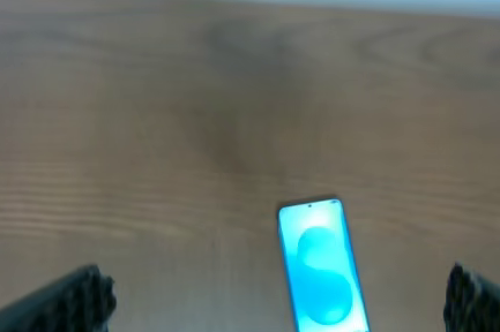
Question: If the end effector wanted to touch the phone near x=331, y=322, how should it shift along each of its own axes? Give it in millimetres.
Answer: 51 right, 246 down, 199 forward

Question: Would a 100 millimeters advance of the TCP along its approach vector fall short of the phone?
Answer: yes

